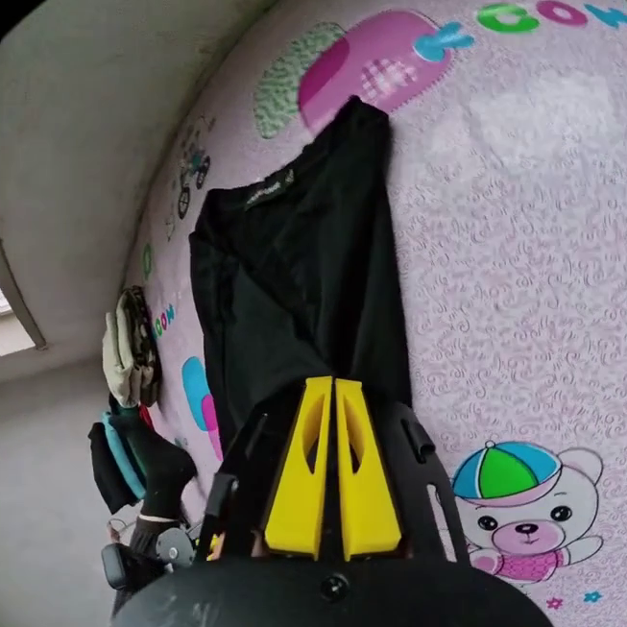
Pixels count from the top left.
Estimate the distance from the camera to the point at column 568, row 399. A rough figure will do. 8 centimetres.
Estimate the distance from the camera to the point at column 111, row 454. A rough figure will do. 60 centimetres.
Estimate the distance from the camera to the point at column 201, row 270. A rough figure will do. 28 centimetres.
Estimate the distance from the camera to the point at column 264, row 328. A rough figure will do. 22 centimetres.
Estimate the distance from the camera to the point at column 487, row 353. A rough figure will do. 11 centimetres.
